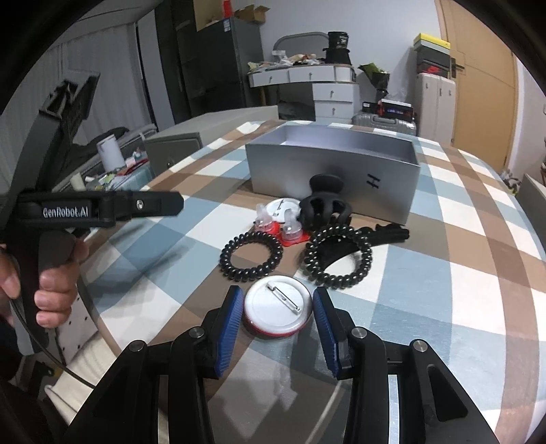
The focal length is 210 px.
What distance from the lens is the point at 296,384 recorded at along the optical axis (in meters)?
0.097

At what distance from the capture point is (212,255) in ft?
0.603

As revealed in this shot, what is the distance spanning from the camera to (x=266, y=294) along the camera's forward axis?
0.413 feet

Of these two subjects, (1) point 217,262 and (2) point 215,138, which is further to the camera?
(2) point 215,138

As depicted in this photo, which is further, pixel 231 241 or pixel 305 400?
pixel 231 241

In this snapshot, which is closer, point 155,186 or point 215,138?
point 155,186

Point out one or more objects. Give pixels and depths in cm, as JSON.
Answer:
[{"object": "grey box", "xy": [333, 171], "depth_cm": 19.0}, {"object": "round pin badge", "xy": [278, 313], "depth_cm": 11.8}]

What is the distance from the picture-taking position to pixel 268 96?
1827mm

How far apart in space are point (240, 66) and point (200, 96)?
0.690 metres

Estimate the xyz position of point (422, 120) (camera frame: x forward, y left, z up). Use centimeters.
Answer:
(111.2, -107.0, 86.8)

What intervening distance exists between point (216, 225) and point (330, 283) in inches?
5.32

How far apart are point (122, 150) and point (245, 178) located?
1.592 metres

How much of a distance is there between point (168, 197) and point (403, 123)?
1.504 meters

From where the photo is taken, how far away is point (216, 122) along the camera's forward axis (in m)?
0.521

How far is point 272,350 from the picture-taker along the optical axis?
0.379ft

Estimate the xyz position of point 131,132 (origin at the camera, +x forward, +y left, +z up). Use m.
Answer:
(1.464, 1.417, 1.006)

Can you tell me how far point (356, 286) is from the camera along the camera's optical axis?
144 millimetres

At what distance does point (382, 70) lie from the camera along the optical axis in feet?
3.947
